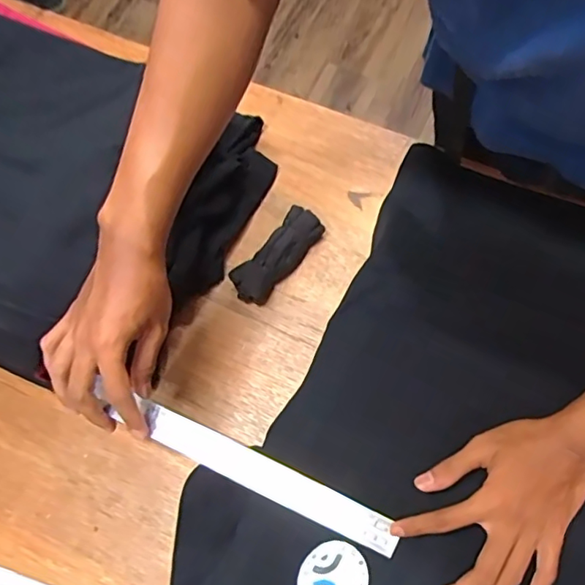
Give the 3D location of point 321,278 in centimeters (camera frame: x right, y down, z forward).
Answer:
(4.0, -1.4, 64.5)

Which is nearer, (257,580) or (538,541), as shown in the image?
(538,541)

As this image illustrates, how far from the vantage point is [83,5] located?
2.088m

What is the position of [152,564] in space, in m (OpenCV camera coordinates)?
(-0.140, 0.284, 0.559)

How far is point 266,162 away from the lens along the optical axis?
0.711 metres

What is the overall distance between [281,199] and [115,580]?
46.6 cm

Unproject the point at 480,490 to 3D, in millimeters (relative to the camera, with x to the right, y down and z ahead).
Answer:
(152, 159, 389)

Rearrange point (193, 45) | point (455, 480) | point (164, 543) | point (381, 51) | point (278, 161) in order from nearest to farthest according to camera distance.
point (455, 480)
point (193, 45)
point (164, 543)
point (278, 161)
point (381, 51)

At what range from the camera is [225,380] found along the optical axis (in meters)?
0.621

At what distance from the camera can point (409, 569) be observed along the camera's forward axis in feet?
1.355

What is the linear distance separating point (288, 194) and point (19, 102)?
1.064ft

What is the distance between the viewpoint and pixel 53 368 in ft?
1.658

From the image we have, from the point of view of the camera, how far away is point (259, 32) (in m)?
0.473

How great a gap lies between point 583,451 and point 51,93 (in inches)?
27.82

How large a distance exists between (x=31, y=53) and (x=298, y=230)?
0.399 metres

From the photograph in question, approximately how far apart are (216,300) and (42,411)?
226 mm

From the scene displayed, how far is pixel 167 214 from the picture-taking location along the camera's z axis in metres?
0.494

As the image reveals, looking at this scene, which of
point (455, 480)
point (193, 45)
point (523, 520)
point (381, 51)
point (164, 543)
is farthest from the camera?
point (381, 51)

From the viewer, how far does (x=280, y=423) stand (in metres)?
0.511

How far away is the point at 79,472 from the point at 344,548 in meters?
0.317

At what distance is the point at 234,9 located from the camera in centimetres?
45.1

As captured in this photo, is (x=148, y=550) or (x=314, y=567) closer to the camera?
(x=314, y=567)
